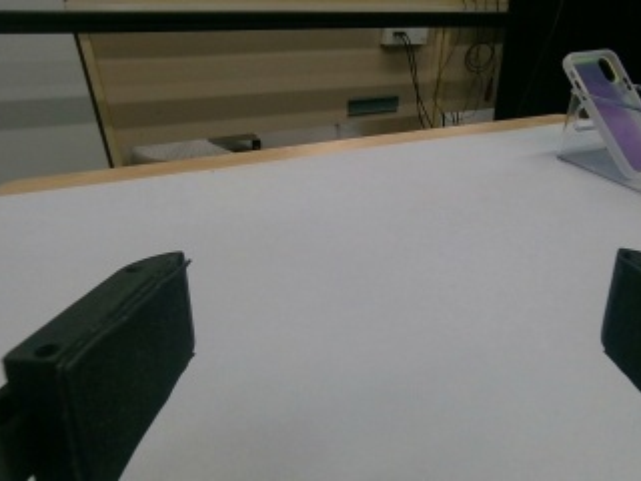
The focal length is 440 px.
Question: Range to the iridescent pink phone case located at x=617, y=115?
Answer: 16.3 inches

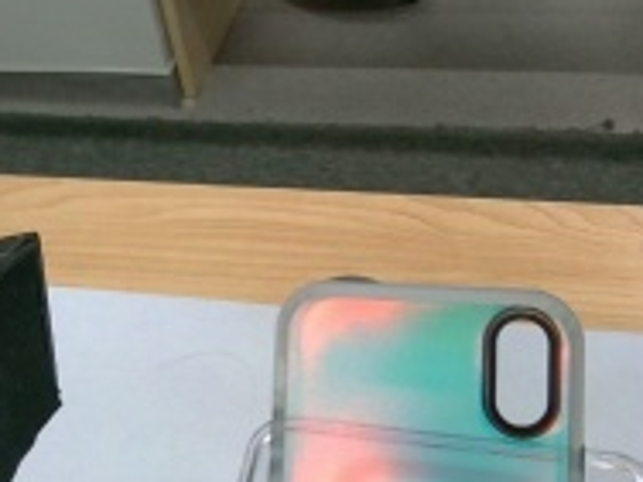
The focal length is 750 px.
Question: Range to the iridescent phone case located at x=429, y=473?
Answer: 7.2 inches

